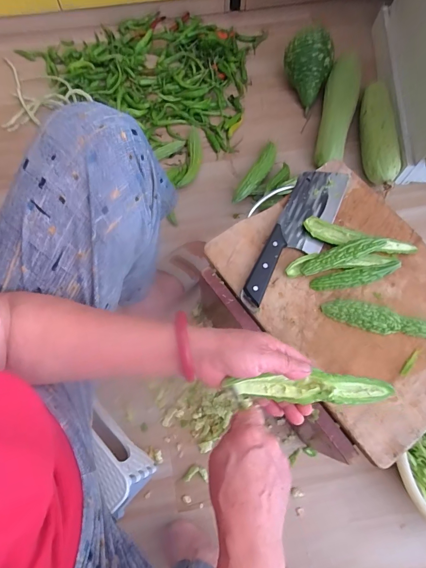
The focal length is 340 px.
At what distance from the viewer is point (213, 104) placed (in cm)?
91.9

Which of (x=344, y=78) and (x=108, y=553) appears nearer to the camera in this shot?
(x=108, y=553)

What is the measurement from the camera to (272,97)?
94.8cm

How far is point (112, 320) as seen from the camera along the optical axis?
1.161 ft

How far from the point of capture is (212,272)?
0.54 m

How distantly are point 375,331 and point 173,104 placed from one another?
0.77m

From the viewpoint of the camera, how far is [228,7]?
3.380ft

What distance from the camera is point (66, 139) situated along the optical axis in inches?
13.08

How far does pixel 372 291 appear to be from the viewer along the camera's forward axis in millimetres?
519

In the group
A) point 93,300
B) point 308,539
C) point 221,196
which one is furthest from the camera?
point 221,196

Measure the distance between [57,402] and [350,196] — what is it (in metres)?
0.52

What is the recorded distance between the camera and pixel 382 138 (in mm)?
797

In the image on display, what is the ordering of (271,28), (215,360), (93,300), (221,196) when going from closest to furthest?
(215,360) → (93,300) → (221,196) → (271,28)

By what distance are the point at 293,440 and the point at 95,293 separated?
1.627 feet

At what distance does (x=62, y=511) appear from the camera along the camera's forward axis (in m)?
0.29

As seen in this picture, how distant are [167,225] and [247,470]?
0.64 metres

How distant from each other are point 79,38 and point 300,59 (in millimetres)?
643

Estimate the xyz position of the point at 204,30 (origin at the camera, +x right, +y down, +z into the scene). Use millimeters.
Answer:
(-25, -706, 959)

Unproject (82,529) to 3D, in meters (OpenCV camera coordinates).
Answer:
(-0.120, 0.225, 0.313)

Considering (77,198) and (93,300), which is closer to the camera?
(77,198)

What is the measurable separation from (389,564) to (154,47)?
4.313 feet

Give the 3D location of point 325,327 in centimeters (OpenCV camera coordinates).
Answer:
(16.5, 6.5, 50.2)

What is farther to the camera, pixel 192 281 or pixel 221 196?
pixel 221 196
